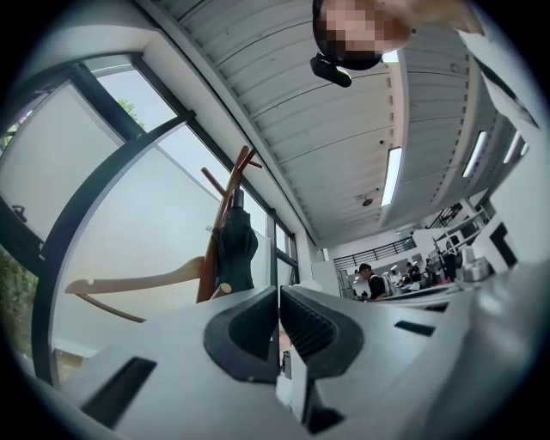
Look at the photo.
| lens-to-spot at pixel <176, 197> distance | 0.76 metres |
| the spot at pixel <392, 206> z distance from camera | 2.44 metres |
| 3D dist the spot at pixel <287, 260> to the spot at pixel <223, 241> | 2.00 metres |
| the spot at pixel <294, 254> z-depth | 2.50 metres |
